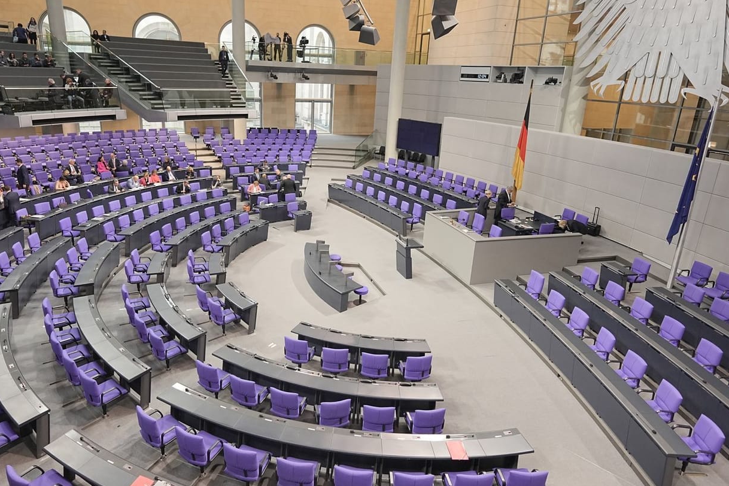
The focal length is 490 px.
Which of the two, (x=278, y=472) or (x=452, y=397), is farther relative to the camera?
(x=452, y=397)

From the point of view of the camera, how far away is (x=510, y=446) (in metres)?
6.08

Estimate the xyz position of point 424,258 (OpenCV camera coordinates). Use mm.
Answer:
(1629, 379, 13701)

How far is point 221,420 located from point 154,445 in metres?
0.94

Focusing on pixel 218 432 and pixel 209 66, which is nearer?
pixel 218 432

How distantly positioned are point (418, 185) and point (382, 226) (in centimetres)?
284

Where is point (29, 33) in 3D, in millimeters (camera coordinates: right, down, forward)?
(-14928, -9326, 20092)

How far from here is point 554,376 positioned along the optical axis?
8.70m

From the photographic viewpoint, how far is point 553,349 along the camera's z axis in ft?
28.8

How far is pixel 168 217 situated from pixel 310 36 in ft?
67.0

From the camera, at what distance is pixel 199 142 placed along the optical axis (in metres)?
24.8

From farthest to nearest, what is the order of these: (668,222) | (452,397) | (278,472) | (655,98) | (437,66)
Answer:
(437,66)
(668,222)
(655,98)
(452,397)
(278,472)

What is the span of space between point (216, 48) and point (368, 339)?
24270mm

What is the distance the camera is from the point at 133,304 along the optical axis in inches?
349

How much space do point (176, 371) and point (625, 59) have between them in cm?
1078

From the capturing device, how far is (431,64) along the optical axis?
23912mm

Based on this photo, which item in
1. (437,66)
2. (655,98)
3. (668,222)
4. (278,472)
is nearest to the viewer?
(278,472)

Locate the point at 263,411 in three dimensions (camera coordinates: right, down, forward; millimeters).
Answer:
(-1501, 2447, 7235)

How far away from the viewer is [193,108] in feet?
68.4

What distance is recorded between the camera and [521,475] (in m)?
5.61

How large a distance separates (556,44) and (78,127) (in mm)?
22992

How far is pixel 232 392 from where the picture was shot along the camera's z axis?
7.07 meters

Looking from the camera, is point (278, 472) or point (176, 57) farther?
point (176, 57)
